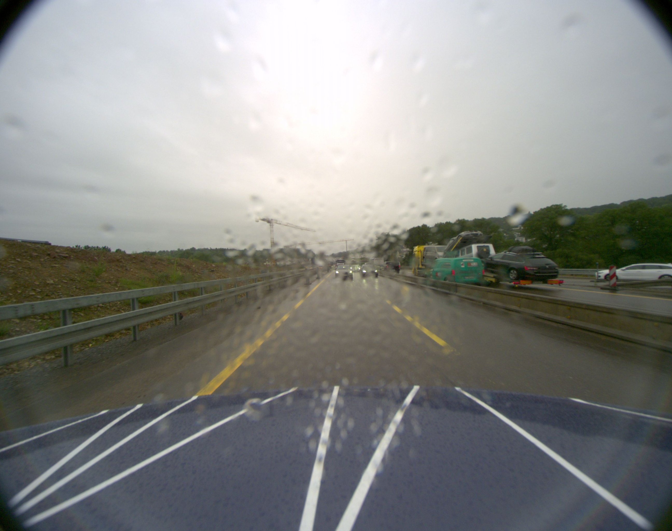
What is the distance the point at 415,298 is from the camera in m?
11.0

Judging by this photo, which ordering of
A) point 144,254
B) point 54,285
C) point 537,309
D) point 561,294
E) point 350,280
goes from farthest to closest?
1. point 350,280
2. point 144,254
3. point 561,294
4. point 54,285
5. point 537,309

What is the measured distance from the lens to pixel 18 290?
26.7ft

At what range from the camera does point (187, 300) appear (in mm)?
14551

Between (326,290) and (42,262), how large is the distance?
13061 mm

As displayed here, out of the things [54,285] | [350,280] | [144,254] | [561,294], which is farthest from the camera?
[350,280]

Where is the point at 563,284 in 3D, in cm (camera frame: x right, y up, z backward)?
(1124, -83, -1171)

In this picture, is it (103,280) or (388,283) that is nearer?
(103,280)

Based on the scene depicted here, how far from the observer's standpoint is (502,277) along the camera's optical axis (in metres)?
13.4

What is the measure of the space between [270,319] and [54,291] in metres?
8.89

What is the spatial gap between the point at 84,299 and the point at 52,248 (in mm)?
4616

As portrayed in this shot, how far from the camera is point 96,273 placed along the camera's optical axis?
1134 centimetres

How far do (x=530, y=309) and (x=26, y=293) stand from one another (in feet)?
53.2

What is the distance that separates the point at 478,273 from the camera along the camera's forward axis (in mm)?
12308

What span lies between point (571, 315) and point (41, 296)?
16.2 m

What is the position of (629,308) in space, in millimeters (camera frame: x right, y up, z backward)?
(9814, -1346, -7918)

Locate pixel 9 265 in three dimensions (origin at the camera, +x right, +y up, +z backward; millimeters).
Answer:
(-12435, 115, -8954)

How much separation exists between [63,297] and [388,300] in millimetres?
12909

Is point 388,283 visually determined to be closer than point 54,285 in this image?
No

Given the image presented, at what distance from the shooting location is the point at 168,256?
1829cm

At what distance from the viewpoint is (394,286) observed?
55.3ft

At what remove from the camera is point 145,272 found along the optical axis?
14594mm
